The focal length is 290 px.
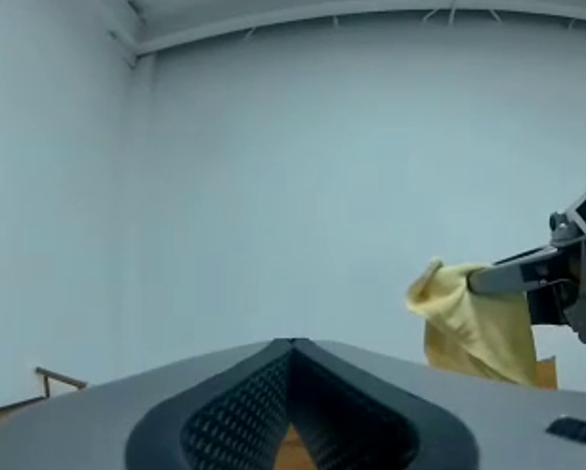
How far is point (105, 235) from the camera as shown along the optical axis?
1.477 metres

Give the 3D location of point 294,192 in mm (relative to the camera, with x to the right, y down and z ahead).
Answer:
(10, -220, 1459)

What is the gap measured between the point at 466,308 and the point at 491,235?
4.202ft

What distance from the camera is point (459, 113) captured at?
4.453 feet

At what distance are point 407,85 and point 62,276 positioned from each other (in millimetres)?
2077

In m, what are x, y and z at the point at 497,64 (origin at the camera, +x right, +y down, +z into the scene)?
(1.256, -0.992, 1.332)

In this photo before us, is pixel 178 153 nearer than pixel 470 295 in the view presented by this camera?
No

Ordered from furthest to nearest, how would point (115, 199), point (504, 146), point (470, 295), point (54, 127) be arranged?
1. point (115, 199)
2. point (504, 146)
3. point (54, 127)
4. point (470, 295)

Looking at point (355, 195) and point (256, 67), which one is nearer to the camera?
point (355, 195)

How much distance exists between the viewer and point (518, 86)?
1306mm

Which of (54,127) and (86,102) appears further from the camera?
(86,102)

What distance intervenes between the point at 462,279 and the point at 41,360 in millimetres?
1581

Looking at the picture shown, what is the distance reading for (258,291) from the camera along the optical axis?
1.431 m

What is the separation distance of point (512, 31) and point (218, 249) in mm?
2302

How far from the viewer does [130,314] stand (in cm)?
148.8

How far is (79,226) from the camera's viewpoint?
129.7 centimetres

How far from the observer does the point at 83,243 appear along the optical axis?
51.78 inches

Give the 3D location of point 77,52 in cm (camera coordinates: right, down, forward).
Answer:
(-123.7, -99.6, 118.4)

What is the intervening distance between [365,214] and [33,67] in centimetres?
180.9

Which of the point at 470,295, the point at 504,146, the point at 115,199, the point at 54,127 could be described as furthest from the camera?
the point at 115,199

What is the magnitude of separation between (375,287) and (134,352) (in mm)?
1341

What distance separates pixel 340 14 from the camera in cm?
145.6

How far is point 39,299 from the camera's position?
104.5 centimetres
